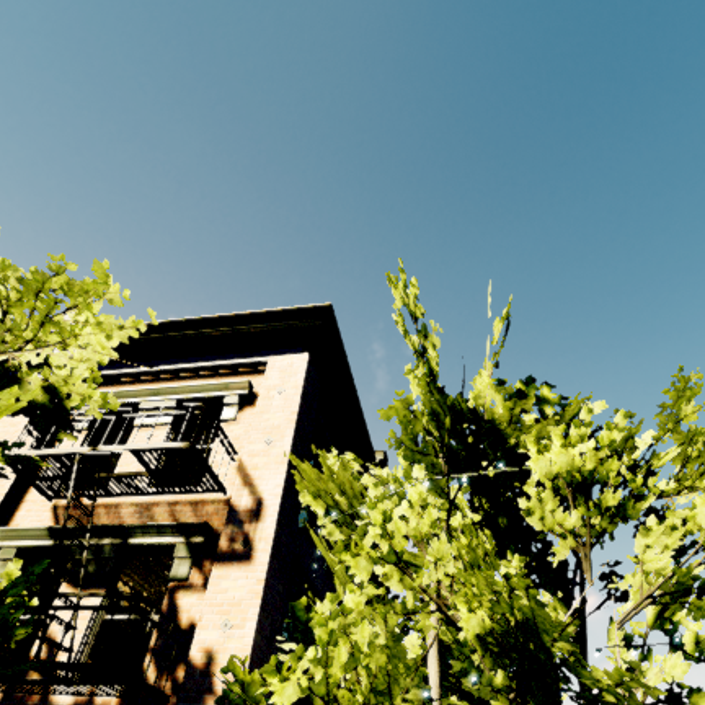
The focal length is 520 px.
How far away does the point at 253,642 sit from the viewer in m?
6.66

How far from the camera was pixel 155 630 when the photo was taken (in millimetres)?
7247

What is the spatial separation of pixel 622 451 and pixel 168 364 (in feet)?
29.5

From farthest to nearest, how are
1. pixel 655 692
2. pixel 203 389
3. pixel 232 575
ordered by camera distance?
pixel 203 389 > pixel 232 575 > pixel 655 692

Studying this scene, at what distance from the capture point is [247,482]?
8447 millimetres

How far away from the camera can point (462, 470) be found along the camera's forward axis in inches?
240

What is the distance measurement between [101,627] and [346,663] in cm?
500

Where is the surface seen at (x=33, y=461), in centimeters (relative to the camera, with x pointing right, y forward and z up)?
(-432, 713, -150)

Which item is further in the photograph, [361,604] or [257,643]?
[257,643]

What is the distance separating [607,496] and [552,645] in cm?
147

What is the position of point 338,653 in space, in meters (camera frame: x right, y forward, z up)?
(-0.11, 4.12, -2.42)

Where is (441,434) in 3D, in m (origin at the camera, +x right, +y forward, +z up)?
(1.04, 6.02, -0.98)

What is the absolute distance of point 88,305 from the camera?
5329 mm

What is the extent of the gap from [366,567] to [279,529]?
11.4 feet

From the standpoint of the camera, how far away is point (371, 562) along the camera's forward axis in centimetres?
482

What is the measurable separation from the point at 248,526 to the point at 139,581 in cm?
191

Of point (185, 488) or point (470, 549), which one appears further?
point (185, 488)

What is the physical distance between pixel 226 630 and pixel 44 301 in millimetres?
4646

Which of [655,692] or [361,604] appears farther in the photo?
[361,604]

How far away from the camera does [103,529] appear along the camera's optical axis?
837 cm

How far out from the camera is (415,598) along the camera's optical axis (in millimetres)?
4859

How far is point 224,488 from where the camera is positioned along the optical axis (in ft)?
28.2

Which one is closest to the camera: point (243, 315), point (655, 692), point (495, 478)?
point (655, 692)
